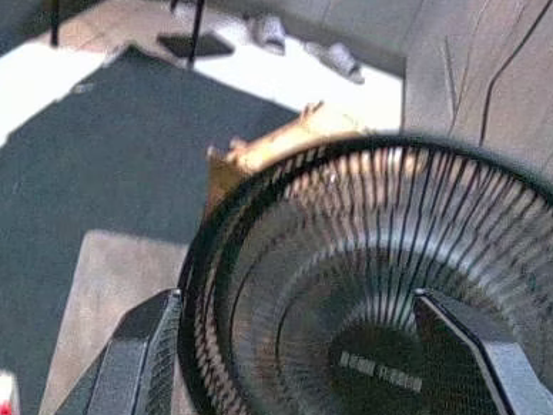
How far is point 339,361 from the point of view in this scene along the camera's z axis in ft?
1.44

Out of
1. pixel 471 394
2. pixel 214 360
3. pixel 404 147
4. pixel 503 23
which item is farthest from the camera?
pixel 503 23

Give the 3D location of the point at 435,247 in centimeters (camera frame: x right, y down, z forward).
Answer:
(11.0, 2.8, 41.0)

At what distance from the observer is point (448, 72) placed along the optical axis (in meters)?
1.38

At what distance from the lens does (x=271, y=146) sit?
1.08 metres

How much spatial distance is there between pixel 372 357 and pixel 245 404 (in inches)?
4.56

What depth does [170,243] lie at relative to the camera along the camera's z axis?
1066 millimetres

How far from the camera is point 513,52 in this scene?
0.98 metres

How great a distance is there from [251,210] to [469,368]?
34.7 cm

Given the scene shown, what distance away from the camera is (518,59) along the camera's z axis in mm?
949

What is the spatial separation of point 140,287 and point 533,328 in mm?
696

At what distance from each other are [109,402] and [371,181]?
35.3cm

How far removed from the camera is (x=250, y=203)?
42.4 centimetres

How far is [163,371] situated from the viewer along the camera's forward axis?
89mm

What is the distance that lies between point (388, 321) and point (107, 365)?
364 mm

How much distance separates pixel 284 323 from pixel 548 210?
0.20 meters

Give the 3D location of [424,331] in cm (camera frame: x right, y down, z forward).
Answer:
(2.8, 2.3, 10.9)

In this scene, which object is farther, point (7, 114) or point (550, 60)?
point (7, 114)

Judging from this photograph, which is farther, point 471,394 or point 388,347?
point 388,347

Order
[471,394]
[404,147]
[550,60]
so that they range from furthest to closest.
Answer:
[550,60]
[404,147]
[471,394]

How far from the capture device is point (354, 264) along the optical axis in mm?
426

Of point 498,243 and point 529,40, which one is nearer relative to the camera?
point 498,243

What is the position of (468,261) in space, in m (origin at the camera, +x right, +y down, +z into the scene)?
(0.132, 0.038, 0.406)
